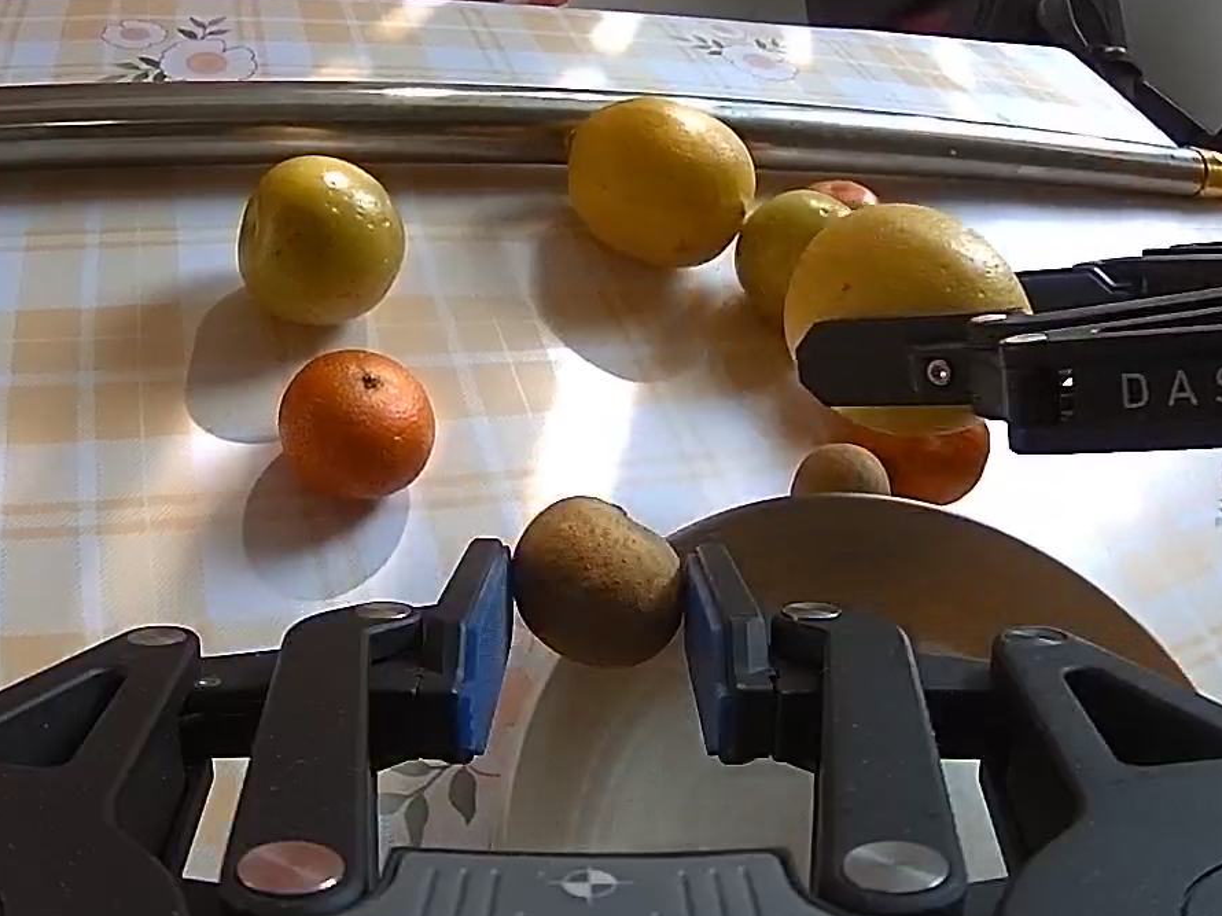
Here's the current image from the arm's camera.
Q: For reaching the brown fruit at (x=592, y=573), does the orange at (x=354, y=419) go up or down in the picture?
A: down
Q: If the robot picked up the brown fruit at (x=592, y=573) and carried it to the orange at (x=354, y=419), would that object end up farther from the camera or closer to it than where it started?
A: farther
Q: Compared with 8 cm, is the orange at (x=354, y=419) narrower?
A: yes
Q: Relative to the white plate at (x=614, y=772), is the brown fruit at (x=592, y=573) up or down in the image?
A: up
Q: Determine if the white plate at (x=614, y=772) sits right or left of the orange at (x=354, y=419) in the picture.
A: right
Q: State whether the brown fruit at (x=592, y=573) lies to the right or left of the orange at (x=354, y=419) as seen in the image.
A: right
